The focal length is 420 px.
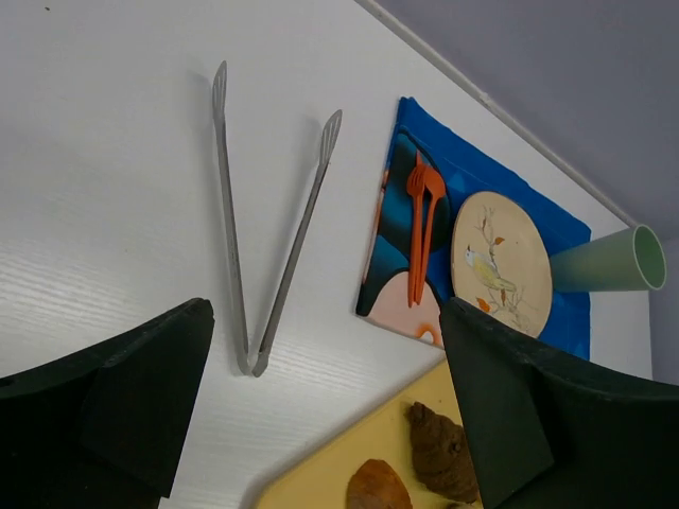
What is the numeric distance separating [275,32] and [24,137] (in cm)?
26.4

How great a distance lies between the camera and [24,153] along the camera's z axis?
11.67 inches

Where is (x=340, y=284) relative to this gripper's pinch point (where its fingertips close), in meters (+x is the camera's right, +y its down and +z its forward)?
(0.003, 0.008, 0.269)

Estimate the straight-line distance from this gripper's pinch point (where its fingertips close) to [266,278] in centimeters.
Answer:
23.7

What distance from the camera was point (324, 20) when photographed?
18.94 inches

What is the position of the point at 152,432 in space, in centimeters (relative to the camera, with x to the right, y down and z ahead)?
(-4.8, 4.3, 10.4)

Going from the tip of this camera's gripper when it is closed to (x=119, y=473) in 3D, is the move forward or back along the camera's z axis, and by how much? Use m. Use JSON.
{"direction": "back", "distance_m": 0.060}

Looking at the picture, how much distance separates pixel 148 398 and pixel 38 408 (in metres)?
0.038

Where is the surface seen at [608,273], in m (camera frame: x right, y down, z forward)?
(0.349, 0.016, 0.540)

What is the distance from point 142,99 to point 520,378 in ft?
1.221

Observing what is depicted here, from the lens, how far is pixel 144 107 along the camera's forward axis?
1.147 ft

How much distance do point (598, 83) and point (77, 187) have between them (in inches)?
25.90

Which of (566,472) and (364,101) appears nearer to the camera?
(566,472)

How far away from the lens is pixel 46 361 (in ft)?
0.914

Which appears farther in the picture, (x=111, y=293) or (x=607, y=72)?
(x=607, y=72)

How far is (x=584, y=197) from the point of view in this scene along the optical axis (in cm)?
73.5

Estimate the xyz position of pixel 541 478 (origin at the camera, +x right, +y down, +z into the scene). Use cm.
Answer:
(3.8, 4.2, 7.8)

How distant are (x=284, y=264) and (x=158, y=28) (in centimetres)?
24.2

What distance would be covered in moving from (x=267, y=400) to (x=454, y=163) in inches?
14.82

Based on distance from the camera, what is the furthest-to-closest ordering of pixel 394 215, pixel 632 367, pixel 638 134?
1. pixel 632 367
2. pixel 638 134
3. pixel 394 215

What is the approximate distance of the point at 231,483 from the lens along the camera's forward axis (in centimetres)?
32.6

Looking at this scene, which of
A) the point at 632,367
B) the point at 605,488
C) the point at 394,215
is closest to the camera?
the point at 605,488

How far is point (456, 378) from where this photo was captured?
0.443ft

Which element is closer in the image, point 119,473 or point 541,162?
point 119,473

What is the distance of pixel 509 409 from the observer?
3.64 inches

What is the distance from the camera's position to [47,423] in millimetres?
68

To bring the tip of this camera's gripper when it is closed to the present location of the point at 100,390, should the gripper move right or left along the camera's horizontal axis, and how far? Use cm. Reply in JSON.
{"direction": "left", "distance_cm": 4.3}
